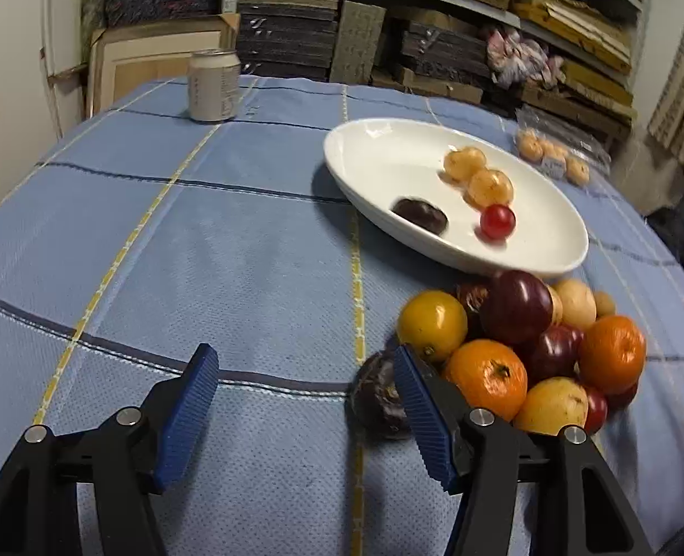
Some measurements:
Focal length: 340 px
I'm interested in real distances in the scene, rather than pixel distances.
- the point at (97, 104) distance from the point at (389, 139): 54 in
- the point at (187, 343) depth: 6 in
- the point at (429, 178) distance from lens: 13 in
